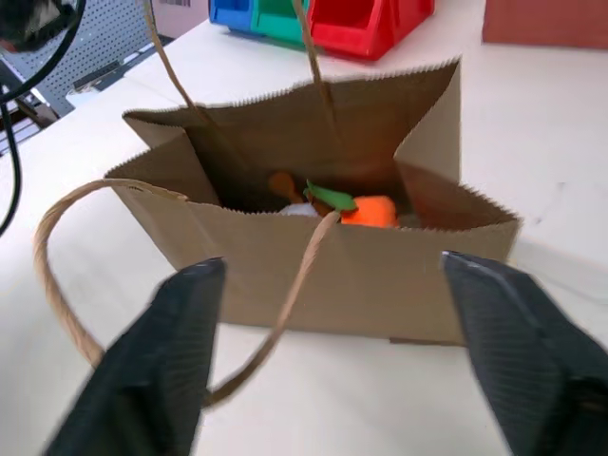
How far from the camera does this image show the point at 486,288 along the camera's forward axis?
80mm

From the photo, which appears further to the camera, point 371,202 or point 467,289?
point 371,202

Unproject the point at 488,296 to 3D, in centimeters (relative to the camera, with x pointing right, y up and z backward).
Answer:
(4.0, -1.5, -7.9)

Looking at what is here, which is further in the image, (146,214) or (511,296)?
(146,214)

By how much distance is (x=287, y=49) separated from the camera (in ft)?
1.85

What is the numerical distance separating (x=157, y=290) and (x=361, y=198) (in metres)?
0.23

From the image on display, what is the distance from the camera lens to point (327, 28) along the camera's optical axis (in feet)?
1.59

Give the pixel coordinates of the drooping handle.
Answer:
[54,293]

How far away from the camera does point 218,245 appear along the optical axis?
21.4cm

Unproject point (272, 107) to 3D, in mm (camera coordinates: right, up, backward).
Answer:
(-19, 83, -261)

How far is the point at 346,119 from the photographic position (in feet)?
0.83

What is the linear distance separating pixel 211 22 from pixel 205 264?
0.67 metres

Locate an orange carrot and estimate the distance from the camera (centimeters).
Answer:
[376, 211], 26.7 centimeters

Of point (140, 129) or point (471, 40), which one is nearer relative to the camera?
point (140, 129)

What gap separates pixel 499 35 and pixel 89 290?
21.63 inches

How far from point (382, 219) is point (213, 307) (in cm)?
19.4

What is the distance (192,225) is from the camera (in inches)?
8.27

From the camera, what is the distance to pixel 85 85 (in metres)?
1.01

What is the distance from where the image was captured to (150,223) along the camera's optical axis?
0.23m
